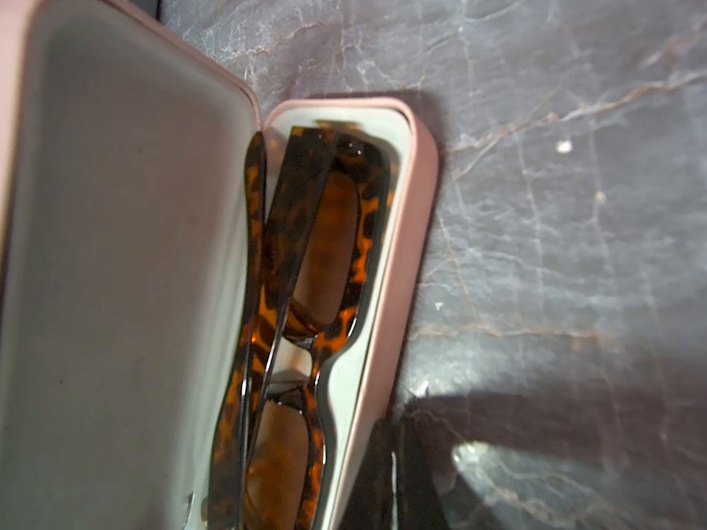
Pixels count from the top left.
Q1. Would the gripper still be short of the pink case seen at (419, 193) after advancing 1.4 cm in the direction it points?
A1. Yes

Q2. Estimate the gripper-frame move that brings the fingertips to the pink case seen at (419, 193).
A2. Right: 0.7 cm; up: 6.0 cm; forward: 2.7 cm

